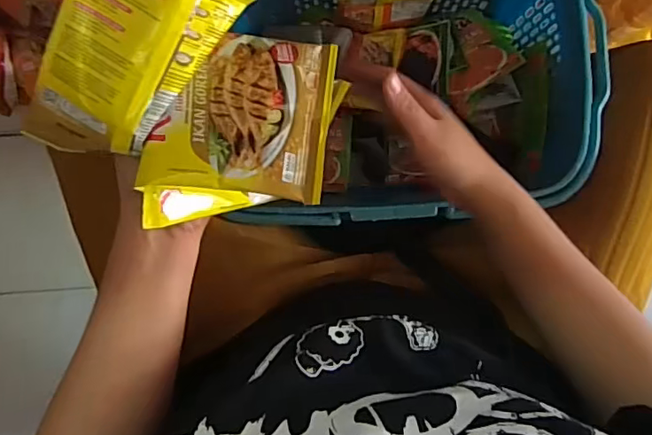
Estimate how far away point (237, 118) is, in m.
0.302
